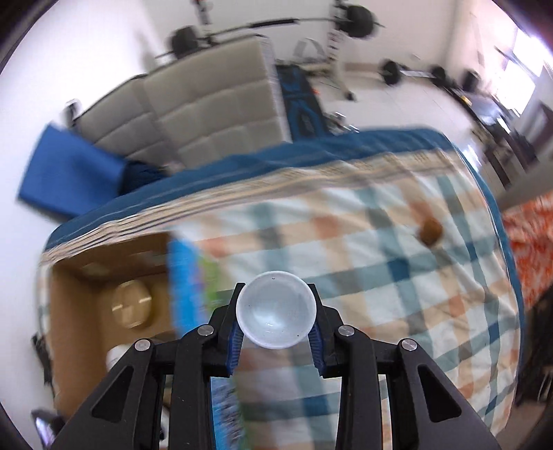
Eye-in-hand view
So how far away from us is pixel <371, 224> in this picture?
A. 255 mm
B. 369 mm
A. 255 mm
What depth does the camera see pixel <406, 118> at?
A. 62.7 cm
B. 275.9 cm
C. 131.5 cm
C. 131.5 cm
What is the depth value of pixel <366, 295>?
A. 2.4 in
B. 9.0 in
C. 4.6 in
B. 9.0 in
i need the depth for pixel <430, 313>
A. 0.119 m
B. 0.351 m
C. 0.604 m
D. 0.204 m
D. 0.204 m
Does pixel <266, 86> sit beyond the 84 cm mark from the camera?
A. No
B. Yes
A. No
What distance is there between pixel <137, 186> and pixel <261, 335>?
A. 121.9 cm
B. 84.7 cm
B. 84.7 cm
